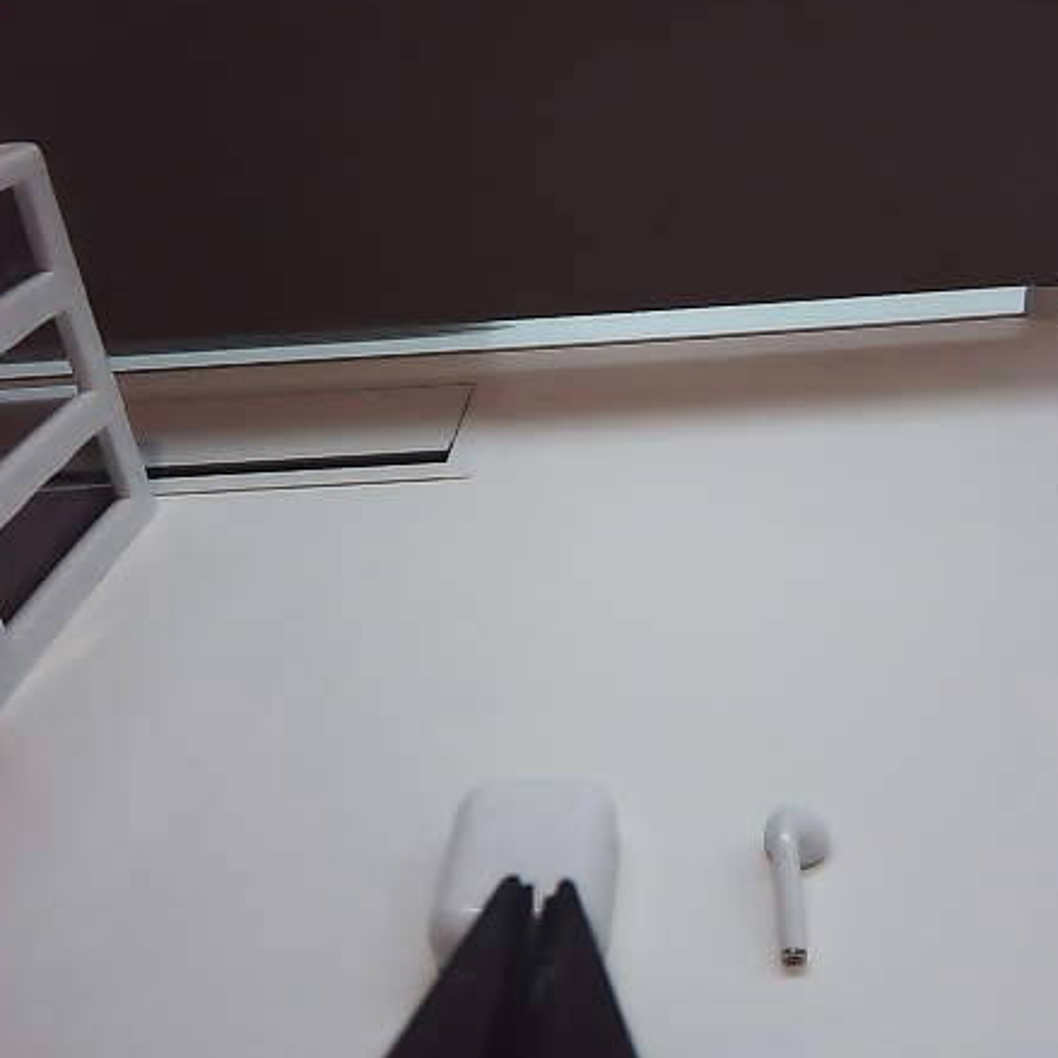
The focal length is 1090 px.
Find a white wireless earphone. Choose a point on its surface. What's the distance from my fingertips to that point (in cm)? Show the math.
Where the fingertips would meet: pixel (542, 926), depth ≈ 9.6 cm
White wireless earphone: pixel (794, 830), depth ≈ 29.2 cm
Forward = object depth − fingertip depth = 29.2 − 9.6 = 19.6 cm
Right of the fingertips ≈ 4.9 cm
Down from the fingertips ≈ 5.1 cm
Total distance = √(forward² + right² + down²) = √(19.6² + 4.9² + 5.1²) = 20.8 cm
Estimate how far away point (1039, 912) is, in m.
0.274
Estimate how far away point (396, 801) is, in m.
0.323
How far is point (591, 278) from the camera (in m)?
0.590
